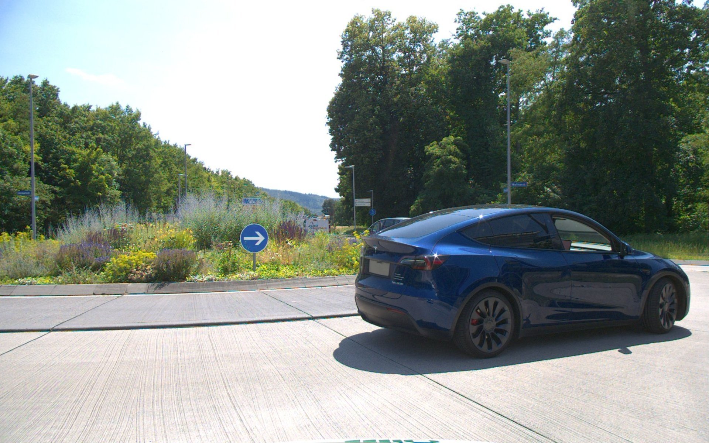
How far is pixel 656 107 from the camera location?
3349 centimetres

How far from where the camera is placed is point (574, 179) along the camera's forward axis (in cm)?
3839

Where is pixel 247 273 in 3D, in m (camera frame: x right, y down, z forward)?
(-2.28, 1.07, 12.08)

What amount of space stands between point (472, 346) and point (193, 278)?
21.7 ft

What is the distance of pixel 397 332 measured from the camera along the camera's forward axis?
6.14 metres

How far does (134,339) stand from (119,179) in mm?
68714

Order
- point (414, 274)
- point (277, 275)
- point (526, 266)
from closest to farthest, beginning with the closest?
1. point (414, 274)
2. point (526, 266)
3. point (277, 275)

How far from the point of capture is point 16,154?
47.1 metres

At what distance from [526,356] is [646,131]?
100 feet

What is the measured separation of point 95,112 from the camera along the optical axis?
244 ft

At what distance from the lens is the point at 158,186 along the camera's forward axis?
7646 centimetres

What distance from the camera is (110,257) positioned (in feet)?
40.0

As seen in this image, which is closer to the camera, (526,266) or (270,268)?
(526,266)

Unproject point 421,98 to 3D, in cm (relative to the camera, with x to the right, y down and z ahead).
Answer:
(598, -1121, 5849)

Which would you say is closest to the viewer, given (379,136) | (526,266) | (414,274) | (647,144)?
(414,274)

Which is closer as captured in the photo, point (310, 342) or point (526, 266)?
point (526, 266)

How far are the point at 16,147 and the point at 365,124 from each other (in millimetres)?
29638

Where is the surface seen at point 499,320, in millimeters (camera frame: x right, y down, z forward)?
(1501, 1055, 6437)

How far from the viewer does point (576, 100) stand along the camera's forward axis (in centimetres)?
3562

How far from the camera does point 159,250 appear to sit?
13.7m

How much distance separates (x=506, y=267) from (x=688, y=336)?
116 inches

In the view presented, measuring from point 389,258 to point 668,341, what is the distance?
3.76 m
